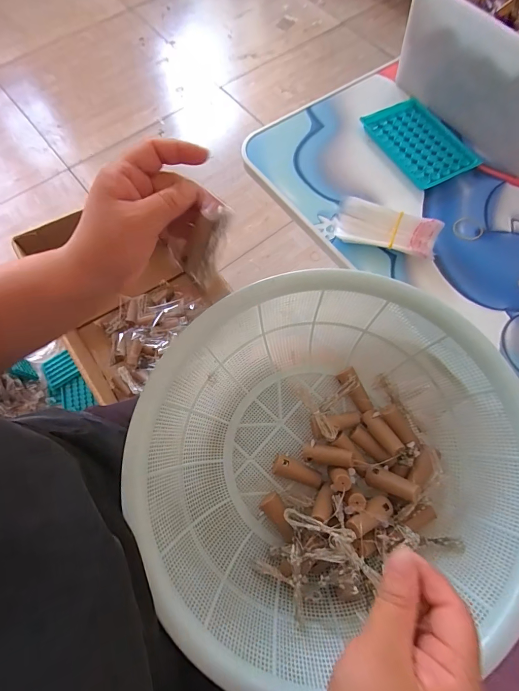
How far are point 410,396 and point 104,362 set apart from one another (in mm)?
597

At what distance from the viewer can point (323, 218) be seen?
39.5cm

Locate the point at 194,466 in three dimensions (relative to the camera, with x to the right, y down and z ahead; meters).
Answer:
(-0.066, 0.122, 0.355)

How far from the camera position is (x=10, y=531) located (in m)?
0.168

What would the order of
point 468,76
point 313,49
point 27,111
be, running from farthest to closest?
point 313,49, point 27,111, point 468,76

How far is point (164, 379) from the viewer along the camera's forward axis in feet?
0.952

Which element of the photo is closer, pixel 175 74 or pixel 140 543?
pixel 140 543

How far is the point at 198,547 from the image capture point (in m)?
0.315

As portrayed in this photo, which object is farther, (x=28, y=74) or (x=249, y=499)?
(x=28, y=74)

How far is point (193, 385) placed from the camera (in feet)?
1.080

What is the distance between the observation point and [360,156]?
0.434 metres

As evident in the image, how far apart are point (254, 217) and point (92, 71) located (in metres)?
1.044

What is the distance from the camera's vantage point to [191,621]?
0.257 m

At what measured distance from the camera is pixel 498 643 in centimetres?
25.2

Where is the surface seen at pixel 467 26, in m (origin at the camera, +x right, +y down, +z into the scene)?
(0.221, -0.339, 0.374)

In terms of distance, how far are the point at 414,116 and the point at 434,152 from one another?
0.059 metres

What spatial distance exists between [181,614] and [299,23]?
73.55 inches

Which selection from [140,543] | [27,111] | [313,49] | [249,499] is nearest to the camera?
[140,543]

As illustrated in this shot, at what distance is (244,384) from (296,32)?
1606 millimetres

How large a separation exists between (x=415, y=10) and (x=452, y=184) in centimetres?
20.9

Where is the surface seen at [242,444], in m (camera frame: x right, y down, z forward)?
(-0.018, 0.108, 0.381)

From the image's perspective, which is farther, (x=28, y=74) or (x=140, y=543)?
(x=28, y=74)

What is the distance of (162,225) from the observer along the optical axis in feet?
0.871
